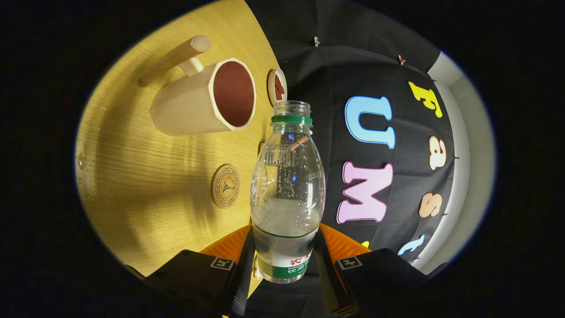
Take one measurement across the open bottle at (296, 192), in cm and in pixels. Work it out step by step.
True span ≈ 5.5 cm
Opposite edges: (250, 192), (325, 192)
Apparent span = 325 - 250 = 75 px
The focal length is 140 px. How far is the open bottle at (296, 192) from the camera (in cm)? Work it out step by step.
Distance = focal length × true span / apparent span = 140 × 5.5 / 75 = 10.3 cm
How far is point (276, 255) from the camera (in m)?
0.10
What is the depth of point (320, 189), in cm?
10.1
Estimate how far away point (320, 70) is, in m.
0.68
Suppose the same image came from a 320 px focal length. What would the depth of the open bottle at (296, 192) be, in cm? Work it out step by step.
Distance = focal length × true span / apparent span = 320 × 5.5 / 75 = 23.5 cm
